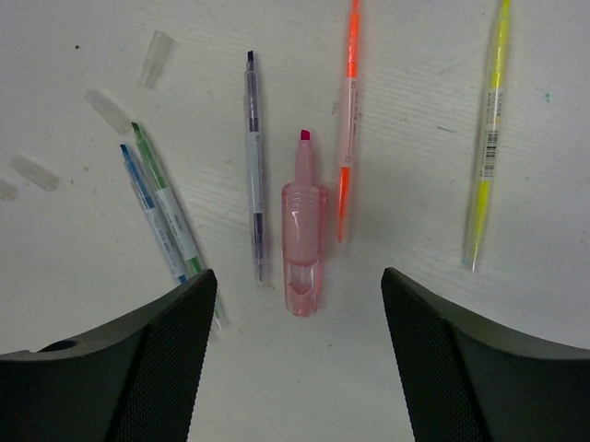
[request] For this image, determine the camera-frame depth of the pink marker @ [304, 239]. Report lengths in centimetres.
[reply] approximately 21.6 centimetres
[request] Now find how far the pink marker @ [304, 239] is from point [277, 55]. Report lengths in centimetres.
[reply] approximately 10.7 centimetres
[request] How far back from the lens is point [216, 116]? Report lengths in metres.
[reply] approximately 0.219 metres
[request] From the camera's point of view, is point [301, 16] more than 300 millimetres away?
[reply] no
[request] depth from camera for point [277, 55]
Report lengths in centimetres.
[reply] approximately 20.6 centimetres
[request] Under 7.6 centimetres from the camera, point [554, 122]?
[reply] no
